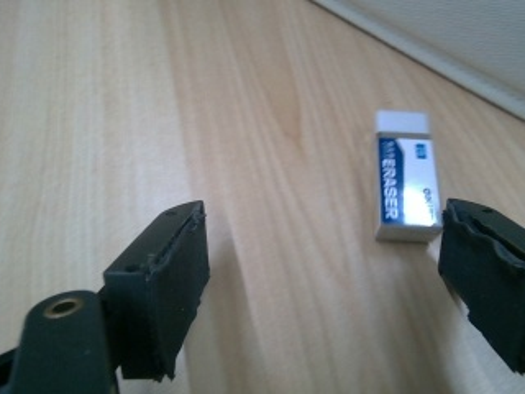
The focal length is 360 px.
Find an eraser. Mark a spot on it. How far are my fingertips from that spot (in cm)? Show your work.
Where the fingertips would meet: at (322, 217), depth ~ 11.2 cm
Eraser: at (409, 222), depth ~ 10.0 cm
Forward = object depth - fingertip depth = 10.0 - 11.2 = -1.2 cm
Right of the fingertips ~ 2.3 cm
Down from the fingertips ~ 0.1 cm
Total distance = sqrt(forward**2 + right**2 + down**2) = sqrt((-1.2)**2 + 2.3**2 + 0.1**2) = 2.6 cm
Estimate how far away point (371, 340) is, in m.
0.10
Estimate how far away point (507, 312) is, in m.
0.07
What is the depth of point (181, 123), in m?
0.13
